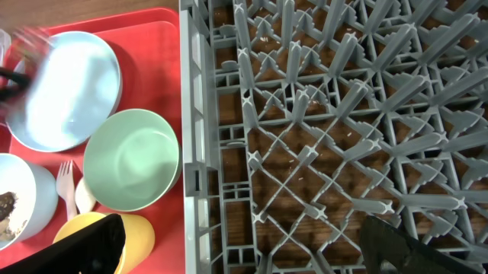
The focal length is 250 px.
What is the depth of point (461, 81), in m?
0.236
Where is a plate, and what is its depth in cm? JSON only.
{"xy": [70, 103], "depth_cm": 36.5}
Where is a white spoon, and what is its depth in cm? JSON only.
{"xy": [85, 201], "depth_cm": 32.0}
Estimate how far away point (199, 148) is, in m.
0.245
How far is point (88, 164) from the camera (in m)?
0.292
